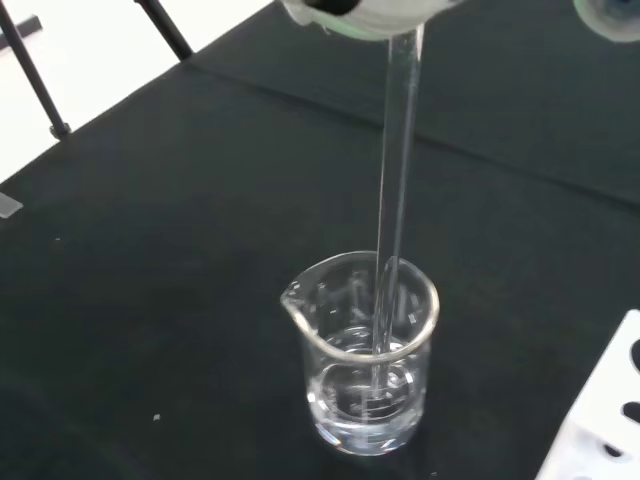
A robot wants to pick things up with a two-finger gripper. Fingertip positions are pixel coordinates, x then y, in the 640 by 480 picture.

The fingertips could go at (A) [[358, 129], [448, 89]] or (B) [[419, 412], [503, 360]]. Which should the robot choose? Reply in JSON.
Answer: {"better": "A", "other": "slips"}

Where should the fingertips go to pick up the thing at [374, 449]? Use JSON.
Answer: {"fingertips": [[363, 144], [468, 93]]}

